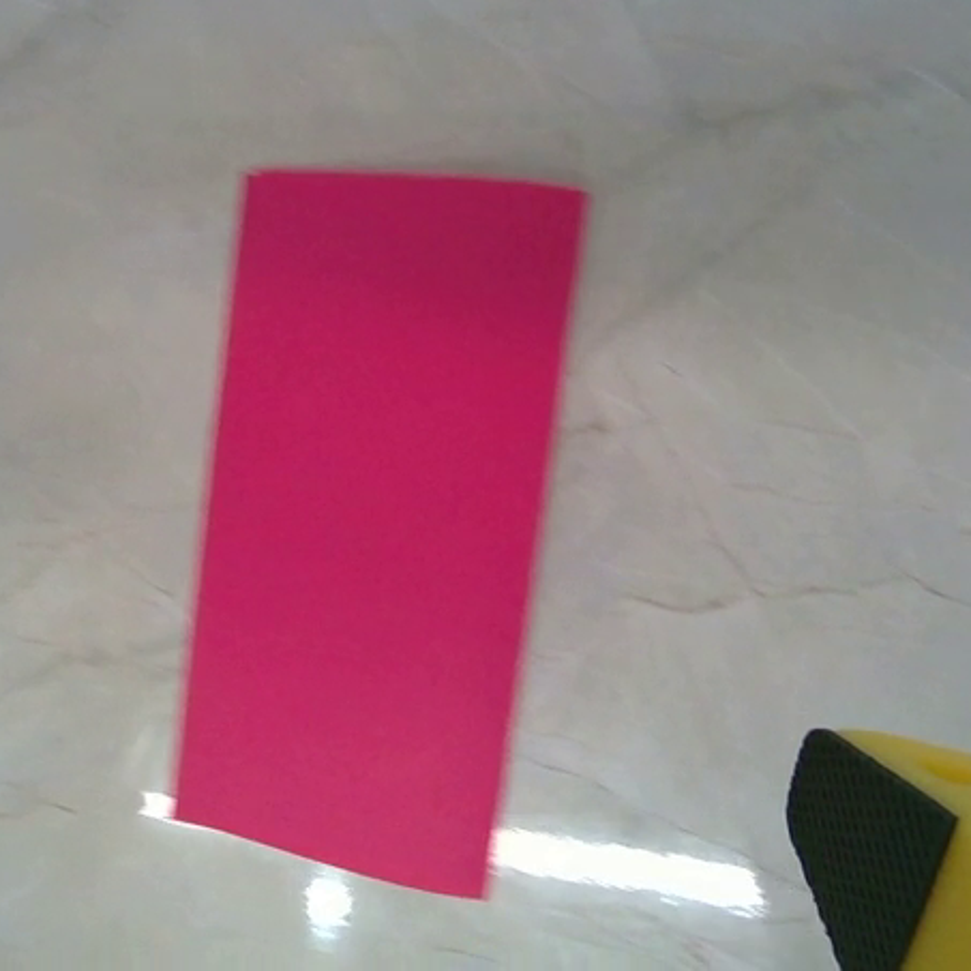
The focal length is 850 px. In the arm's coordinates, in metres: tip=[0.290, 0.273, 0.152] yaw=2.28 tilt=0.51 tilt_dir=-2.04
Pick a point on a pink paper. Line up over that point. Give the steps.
Pink paper: at (399, 318)
Going straight down, the gripper lands at: (485, 594)
Gap right in the image ≈ -0.022 m
Gap up in the image ≈ 0.074 m
Image right, in the arm's axes = (cos(yaw), sin(yaw)) = (cos(2.28), sin(2.28)) = (-0.651, 0.759)
Image up, in the arm's axes = (-sin(yaw), cos(yaw)) = (-0.759, -0.651)
Move = gap right * image right + gap up * image up = -0.022 * (-0.651, 0.759) + 0.074 * (-0.759, -0.651) = (-0.042, -0.065) m
New position = tip + move = (0.290, 0.273) + (-0.042, -0.065) = (0.248, 0.208) m
Length of the move = sqrt((-0.042)^2 + (-0.065)^2) = 0.077 m
Already lined up (within 0.02 m)? 0.077 >= 0.02, so no
